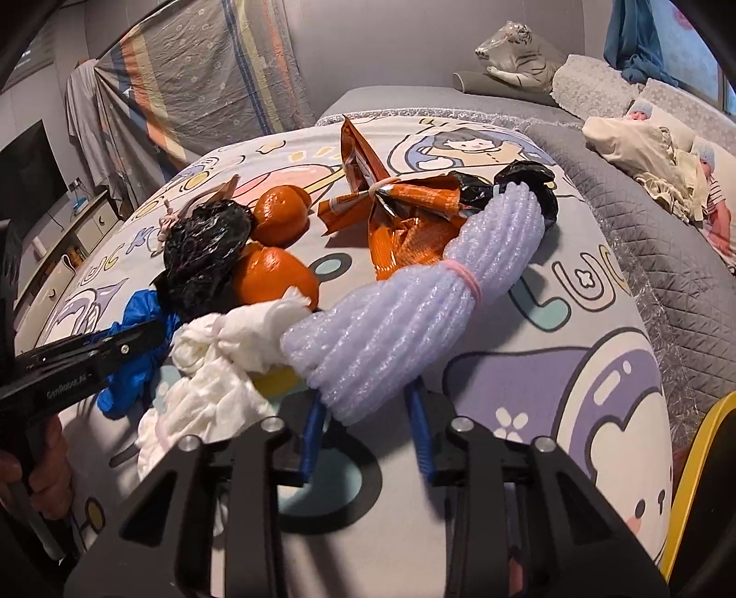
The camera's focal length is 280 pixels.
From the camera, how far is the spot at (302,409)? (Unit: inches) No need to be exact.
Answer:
About 3 in.
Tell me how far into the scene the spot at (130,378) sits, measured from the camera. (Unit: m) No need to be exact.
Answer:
About 0.13 m.
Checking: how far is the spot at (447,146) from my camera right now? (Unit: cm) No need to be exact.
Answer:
About 31 cm.
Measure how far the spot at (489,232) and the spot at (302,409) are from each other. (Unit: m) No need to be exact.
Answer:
About 0.11 m.
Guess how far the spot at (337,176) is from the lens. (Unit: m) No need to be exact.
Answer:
About 0.29 m.
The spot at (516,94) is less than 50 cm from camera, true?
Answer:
No.
